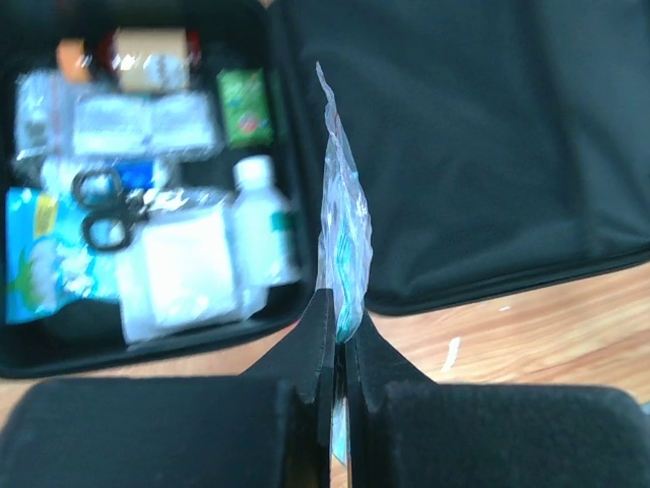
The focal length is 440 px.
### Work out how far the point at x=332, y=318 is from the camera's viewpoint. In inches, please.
4.5 in

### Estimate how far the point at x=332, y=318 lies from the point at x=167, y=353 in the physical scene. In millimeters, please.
200 mm

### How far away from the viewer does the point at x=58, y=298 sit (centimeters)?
32.0 cm

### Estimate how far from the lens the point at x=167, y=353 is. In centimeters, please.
27.9 cm

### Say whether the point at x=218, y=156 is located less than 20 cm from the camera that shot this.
Nope

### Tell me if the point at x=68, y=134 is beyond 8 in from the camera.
Yep

